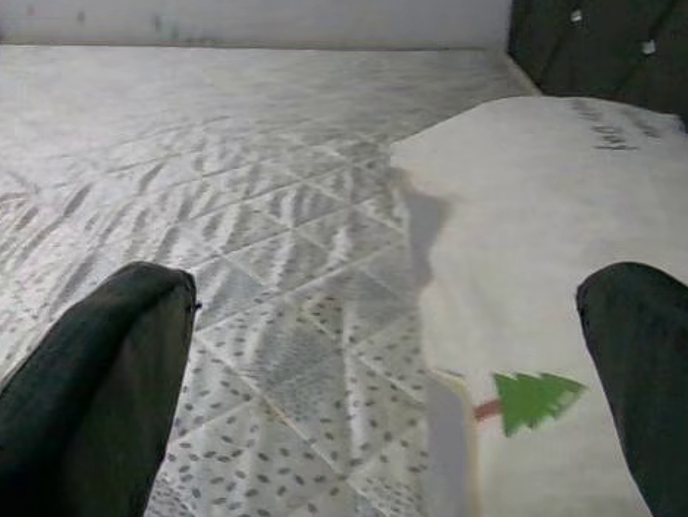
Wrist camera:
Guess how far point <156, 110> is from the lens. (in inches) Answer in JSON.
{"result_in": 41.0}

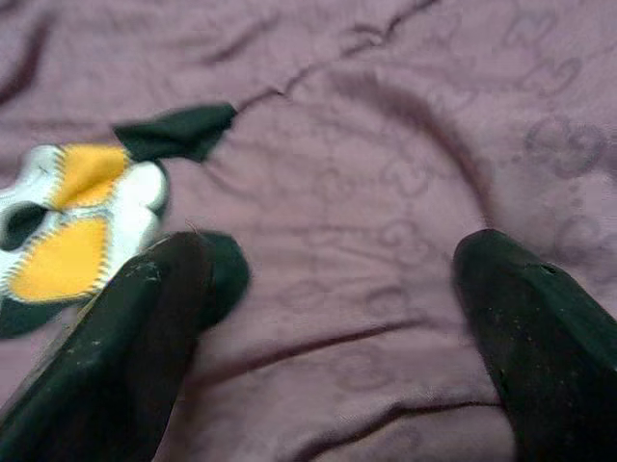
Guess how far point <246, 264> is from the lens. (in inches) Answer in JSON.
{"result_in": 4.6}

